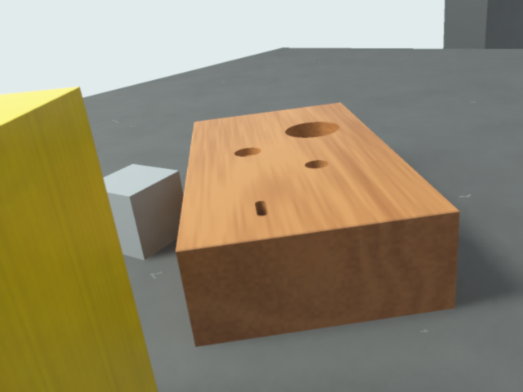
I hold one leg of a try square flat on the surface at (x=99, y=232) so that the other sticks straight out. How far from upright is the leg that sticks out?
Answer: 90°
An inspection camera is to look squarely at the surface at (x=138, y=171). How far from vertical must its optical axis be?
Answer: 0°
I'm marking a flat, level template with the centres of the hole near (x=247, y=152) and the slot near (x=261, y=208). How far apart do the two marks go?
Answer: 3.2 in
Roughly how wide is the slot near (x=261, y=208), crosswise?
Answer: 0.2 in
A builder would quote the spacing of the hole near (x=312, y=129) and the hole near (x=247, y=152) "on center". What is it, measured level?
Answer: 2.0 in
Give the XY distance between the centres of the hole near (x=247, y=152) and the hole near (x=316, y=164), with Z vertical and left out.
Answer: 1.9 in
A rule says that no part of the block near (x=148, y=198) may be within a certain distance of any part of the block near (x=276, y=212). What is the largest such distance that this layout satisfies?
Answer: 0.3 in
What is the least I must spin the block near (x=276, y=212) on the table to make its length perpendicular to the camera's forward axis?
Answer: 85°
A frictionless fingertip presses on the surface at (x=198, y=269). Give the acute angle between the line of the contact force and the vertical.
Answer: 90°
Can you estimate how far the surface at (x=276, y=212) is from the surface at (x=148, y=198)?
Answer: 3.8 in
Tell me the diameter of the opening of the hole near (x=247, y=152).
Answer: 0.6 in
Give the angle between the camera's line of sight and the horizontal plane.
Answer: 23°
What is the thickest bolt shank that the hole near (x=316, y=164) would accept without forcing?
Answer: 0.5 in
